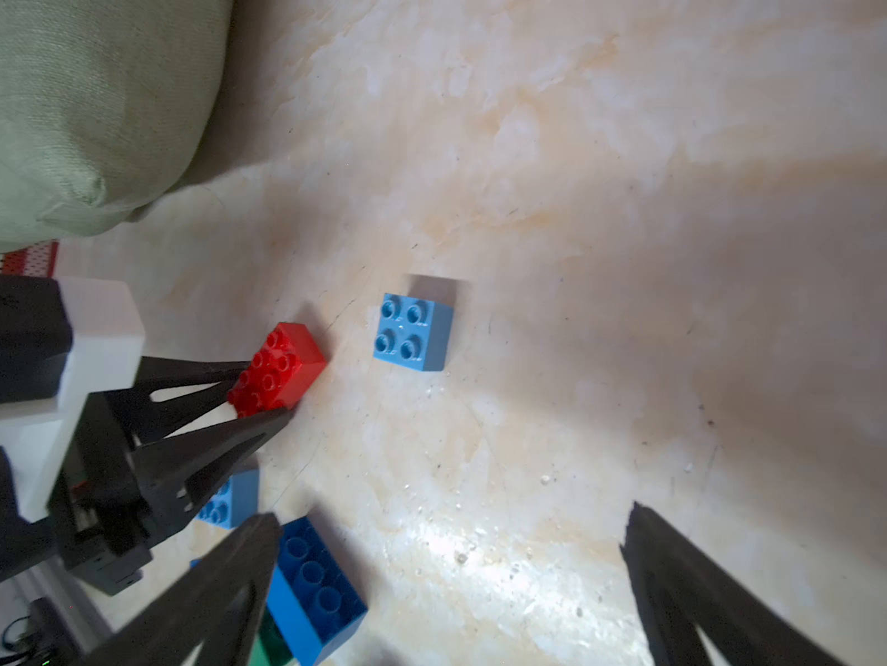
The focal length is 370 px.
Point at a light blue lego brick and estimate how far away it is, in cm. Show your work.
Position in the image: (414, 321)
Endpoints: (378, 327), (448, 340)
Size in pixels = √((448 − 378)² + (340 − 327)²) = 71 px
Physical size ≈ 3.7 cm
Depth = focal length × physical size / size in pixels = 370 × 3.7 / 71 = 19.3 cm
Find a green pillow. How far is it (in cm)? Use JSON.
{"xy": [62, 96], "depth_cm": 19.3}
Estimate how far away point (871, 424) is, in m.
0.117
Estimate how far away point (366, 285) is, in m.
0.228
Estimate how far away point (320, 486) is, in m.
0.230
